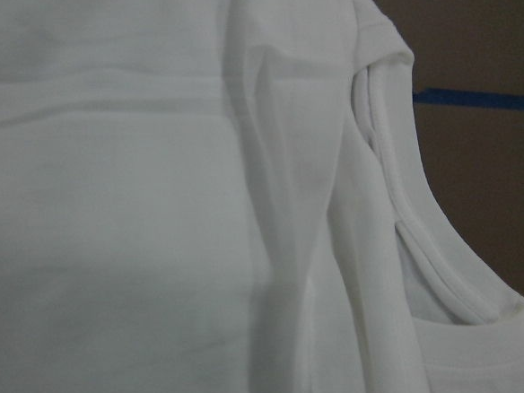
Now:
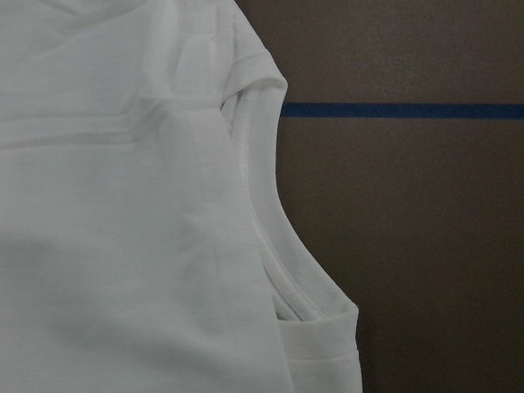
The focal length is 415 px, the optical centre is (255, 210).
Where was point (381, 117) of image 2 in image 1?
[499, 104]
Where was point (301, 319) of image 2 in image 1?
[484, 323]
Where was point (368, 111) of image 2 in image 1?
[488, 97]
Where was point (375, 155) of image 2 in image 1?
[503, 143]
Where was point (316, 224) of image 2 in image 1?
[471, 218]
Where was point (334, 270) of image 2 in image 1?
[495, 266]
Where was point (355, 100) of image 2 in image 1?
[475, 84]
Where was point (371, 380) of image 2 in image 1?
out of view
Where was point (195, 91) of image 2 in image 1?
[321, 61]
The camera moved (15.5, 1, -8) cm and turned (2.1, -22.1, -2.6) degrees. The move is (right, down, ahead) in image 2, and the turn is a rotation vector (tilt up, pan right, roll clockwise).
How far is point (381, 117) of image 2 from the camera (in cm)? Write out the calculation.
Same point in image 1: (499, 104)
Lens distortion: small
With the camera's turn undone = (499, 104) rotated by (-2.1, 22.1, 2.6) degrees = (799, 100)
Shift in x = 799 − 381 = 418 px
Pixels from centre = 799 − 255 = 544 px
Depth = (focal length × move right − pixels from centre × move ahead) ÷ shift = (415 × 15.5 − 544 × (-8)) ÷ 418 = (6432.5 − (-4352)) ÷ 418 = 10784.5 ÷ 418 = 25.8 cm
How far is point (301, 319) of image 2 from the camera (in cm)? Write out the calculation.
Same point in image 1: (484, 323)
Lens distortion: small
With the camera's turn undone = (484, 323) rotated by (-2.1, 22.1, 2.6) degrees = (764, 407)
Shift in x = 764 − 301 = 463 px
Pixels from centre = 764 − 255 = 509 px
Depth = (focal length × move right − pixels from centre × move ahead) ÷ shift = (415 × 15.5 − 509 × (-8)) ÷ 463 = (6432.5 − (-4072)) ÷ 463 = 10504.5 ÷ 463 = 22.7 cm
